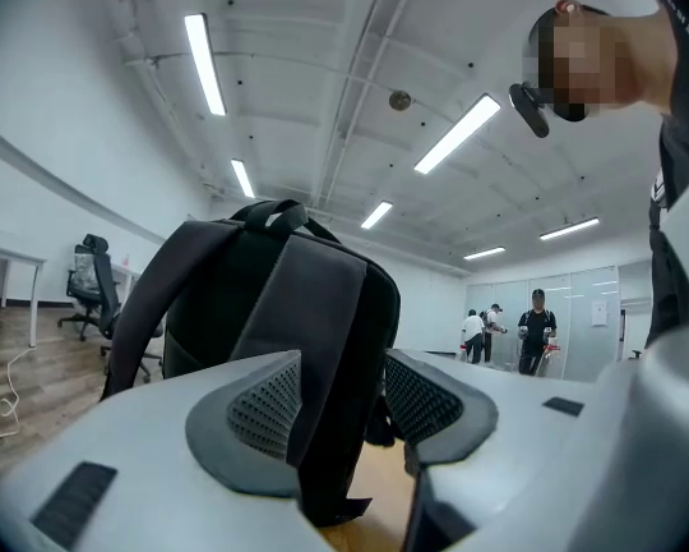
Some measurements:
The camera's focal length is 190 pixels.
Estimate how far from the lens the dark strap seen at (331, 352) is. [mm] I'd say 158 millimetres.
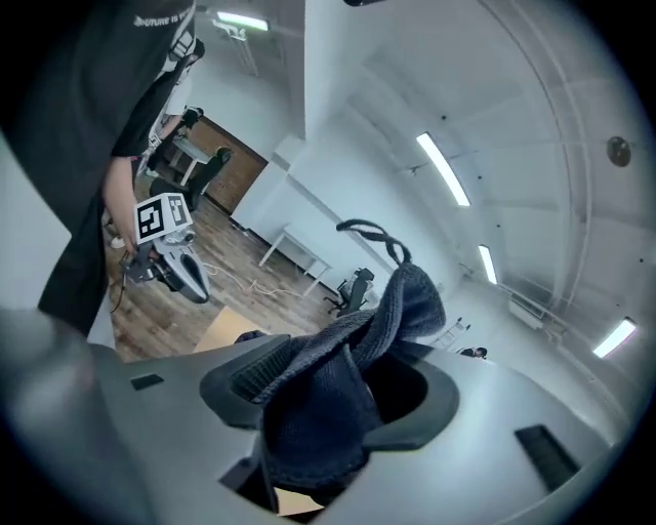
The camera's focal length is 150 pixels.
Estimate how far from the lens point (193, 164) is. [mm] I'd say 1883 millimetres.
